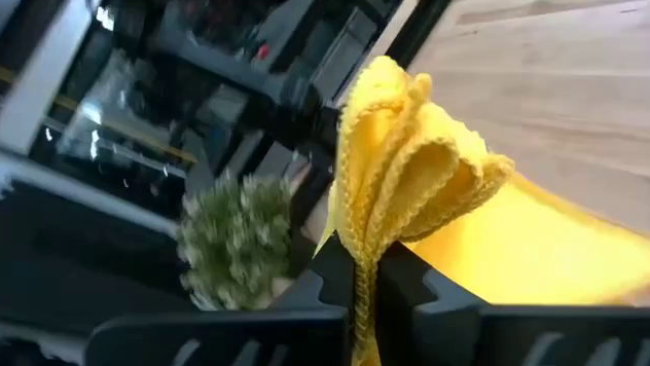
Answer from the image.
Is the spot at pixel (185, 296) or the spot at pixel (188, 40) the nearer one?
The spot at pixel (188, 40)
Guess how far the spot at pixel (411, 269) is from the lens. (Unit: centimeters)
7.4 centimetres
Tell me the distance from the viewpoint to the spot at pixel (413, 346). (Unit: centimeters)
5.8 centimetres
